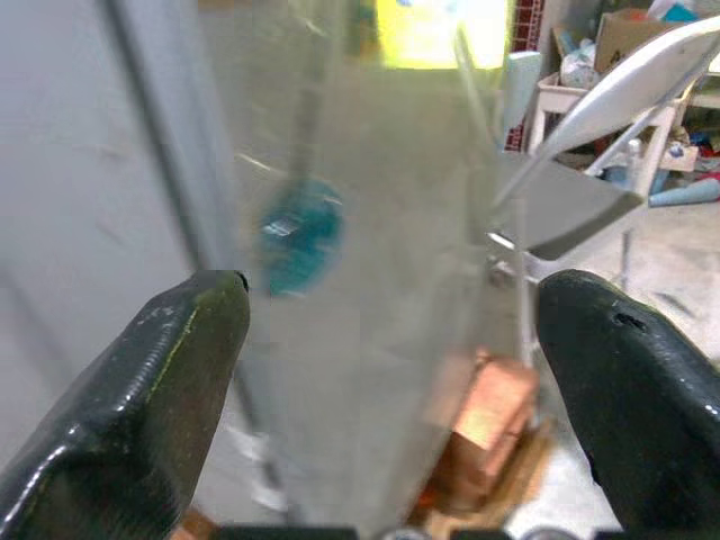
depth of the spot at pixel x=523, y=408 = 82.8 cm
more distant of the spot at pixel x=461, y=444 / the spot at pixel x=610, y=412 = The spot at pixel x=461, y=444
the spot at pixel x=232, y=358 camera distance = 9.3 cm
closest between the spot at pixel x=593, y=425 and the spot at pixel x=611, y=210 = The spot at pixel x=593, y=425
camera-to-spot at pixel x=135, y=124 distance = 20.8 cm
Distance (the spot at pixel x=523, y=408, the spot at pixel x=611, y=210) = 44.8 cm
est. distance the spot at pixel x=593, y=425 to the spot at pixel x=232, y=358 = 6.9 cm
